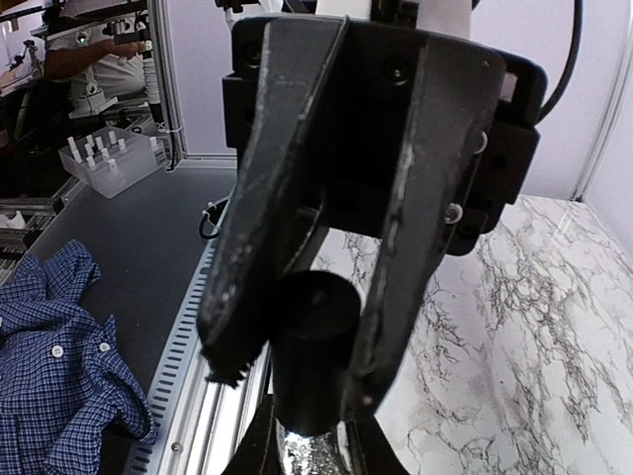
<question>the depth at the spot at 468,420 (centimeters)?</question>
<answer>31 centimeters or so.</answer>
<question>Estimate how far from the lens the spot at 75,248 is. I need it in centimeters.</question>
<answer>It's roughly 49 centimeters from the lens.</answer>
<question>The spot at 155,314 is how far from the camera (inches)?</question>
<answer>About 16 inches.</answer>
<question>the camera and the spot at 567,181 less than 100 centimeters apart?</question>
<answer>yes</answer>
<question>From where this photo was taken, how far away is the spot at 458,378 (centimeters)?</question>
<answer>Its depth is about 35 centimeters.</answer>
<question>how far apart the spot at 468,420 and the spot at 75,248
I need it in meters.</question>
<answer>approx 0.63 meters</answer>
